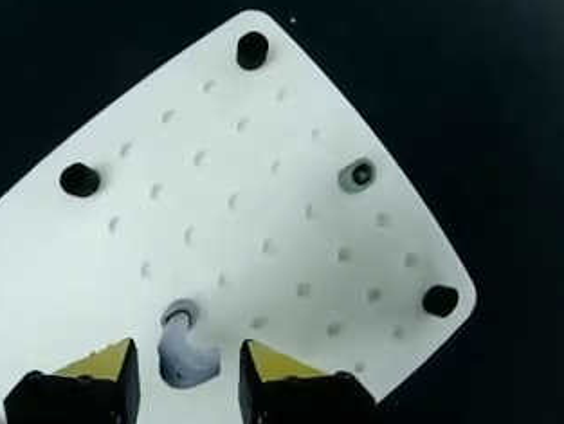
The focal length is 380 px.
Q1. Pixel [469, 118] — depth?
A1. About 16.4 cm.

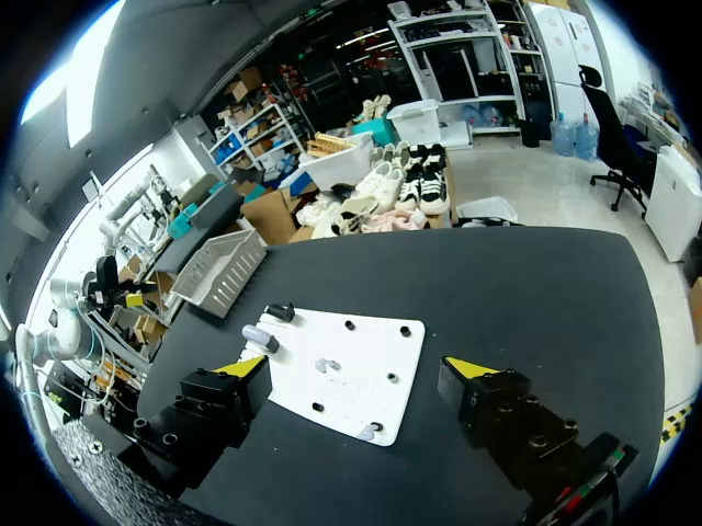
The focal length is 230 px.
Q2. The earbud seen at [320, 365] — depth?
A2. About 25.9 cm.

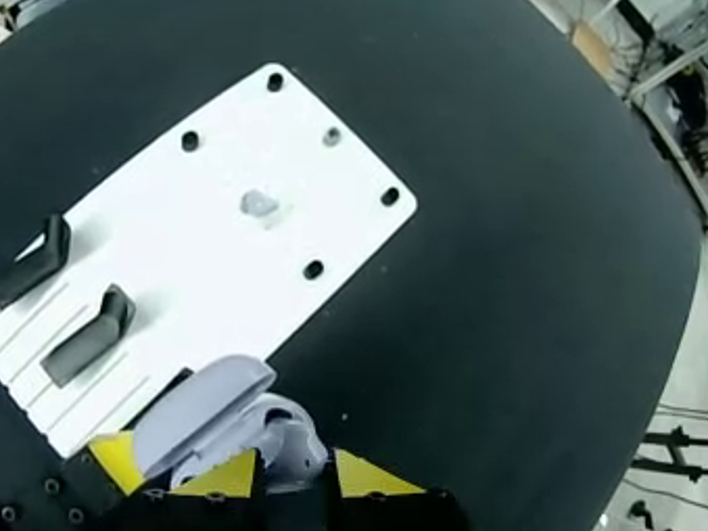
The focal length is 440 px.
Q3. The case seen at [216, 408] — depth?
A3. About 11.0 cm.

